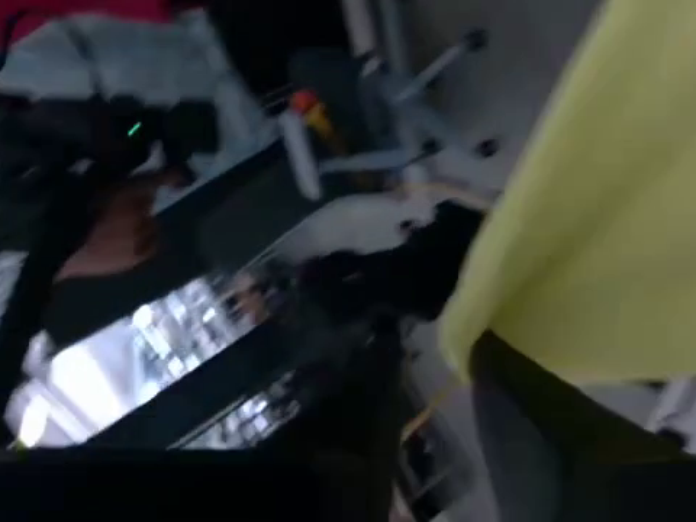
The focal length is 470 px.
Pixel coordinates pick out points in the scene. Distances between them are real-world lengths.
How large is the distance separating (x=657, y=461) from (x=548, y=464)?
0.83 inches

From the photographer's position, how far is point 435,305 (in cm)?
37.2

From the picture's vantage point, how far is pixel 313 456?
0.117ft

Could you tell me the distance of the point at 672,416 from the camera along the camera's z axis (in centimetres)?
15.9

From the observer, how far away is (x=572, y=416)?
0.201 ft

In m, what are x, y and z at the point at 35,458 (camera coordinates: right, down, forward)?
(-0.024, 0.015, 0.038)

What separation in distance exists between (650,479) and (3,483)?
52 mm

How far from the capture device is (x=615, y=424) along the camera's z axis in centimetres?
6.0

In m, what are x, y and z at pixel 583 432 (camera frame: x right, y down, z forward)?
(0.030, 0.022, 0.057)

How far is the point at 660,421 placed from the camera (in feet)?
0.530

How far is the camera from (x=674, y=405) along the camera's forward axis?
6.28 inches

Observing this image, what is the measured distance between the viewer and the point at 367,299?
0.363 meters

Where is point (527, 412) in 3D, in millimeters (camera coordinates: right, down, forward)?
(25, 21, 64)

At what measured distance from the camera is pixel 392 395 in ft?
0.233
